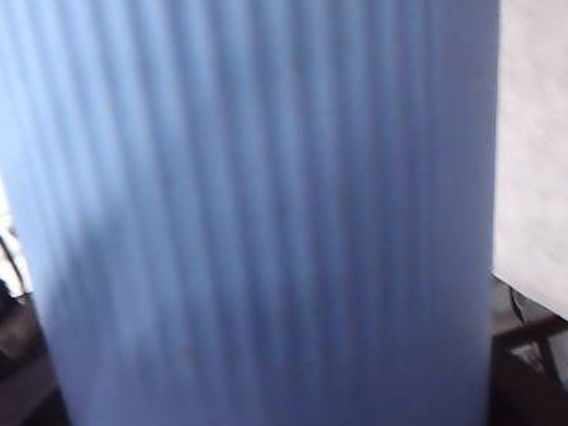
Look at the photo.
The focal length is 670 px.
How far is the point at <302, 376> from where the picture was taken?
approx. 0.075 m
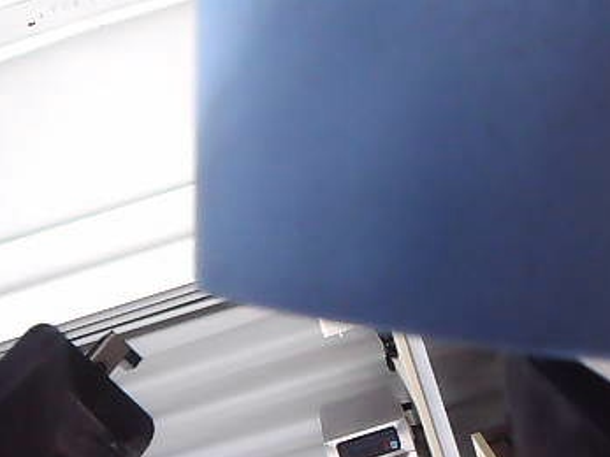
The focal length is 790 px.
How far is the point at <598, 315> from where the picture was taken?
approx. 0.095 m
